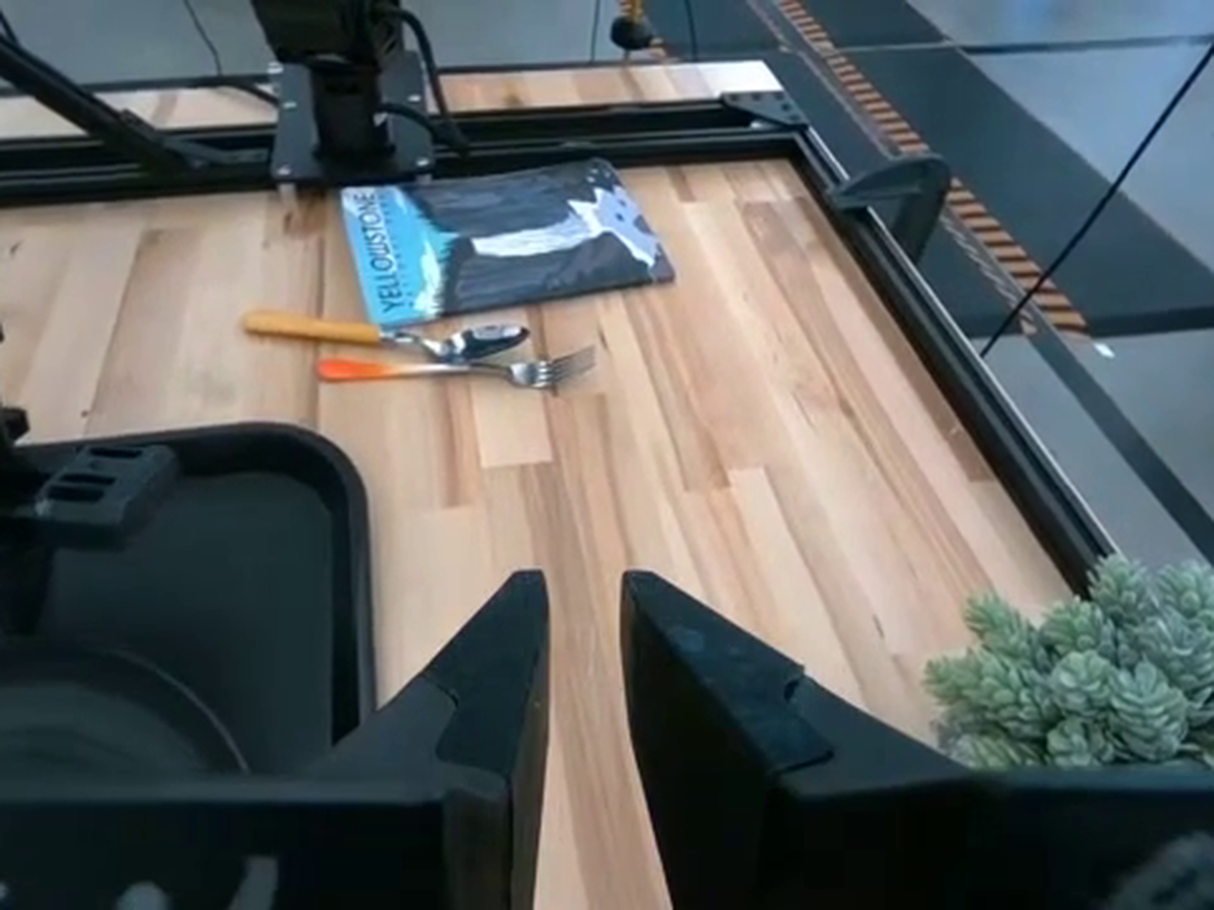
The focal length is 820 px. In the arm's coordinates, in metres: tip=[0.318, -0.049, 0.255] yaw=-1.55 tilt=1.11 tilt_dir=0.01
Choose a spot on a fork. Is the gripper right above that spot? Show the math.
Fork: at (517, 370)
Where the gripper would land: below the picture
Offset right in the picture ~ -0.004 m
Offset up in the picture ~ 0.339 m
Picture right, in the arm's axes = (cos(yaw), sin(yaw)) = (cos(-1.55), sin(-1.55)) = (0.021, -1.000)
Picture up, in the arm's axes = (-sin(yaw), cos(yaw)) = (1.000, 0.021)
Move = offset right * picture right + offset up * picture up = -0.004 * (0.021, -1.000) + 0.339 * (1.000, 0.021) = (0.339, 0.011) m
Goal = tip + move = (0.318, -0.049) + (0.339, 0.011) = (0.657, -0.038) m
Length of the move = sqrt(0.339**2 + 0.011**2) = 0.339 m
Lined up (within 0.02 m)? 0.339 >= 0.02, so no
